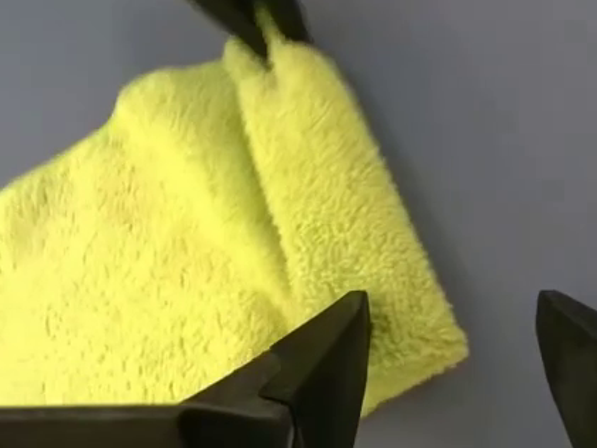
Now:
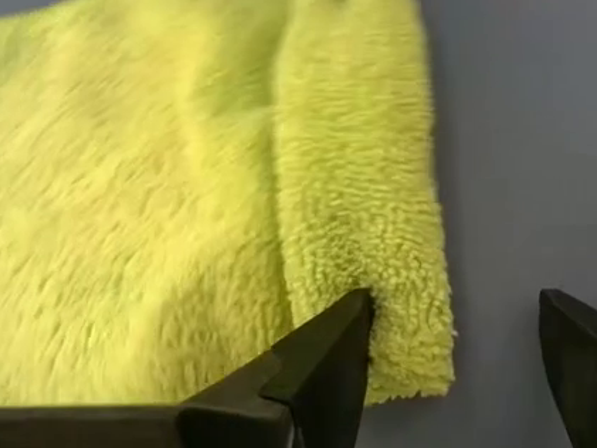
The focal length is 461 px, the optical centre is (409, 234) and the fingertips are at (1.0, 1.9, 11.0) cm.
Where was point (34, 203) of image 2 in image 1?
[98, 304]
